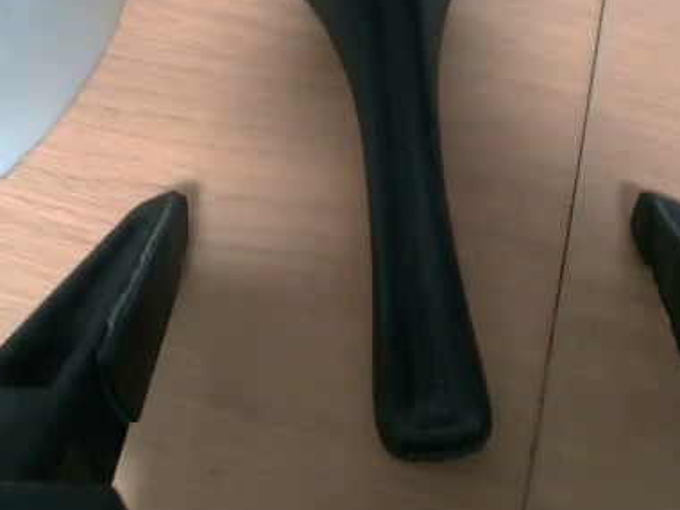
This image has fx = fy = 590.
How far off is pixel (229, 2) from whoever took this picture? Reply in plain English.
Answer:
Estimated at 16.4 centimetres.
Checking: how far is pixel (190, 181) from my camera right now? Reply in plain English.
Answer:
Roughly 15.0 centimetres.
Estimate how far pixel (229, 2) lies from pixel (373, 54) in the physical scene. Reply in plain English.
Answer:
~5.4 centimetres
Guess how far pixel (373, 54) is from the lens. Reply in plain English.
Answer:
Maybe 13.6 centimetres.
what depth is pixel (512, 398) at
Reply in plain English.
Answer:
I'd say 13.2 centimetres.
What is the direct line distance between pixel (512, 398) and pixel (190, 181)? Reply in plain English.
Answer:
9.4 centimetres or so.
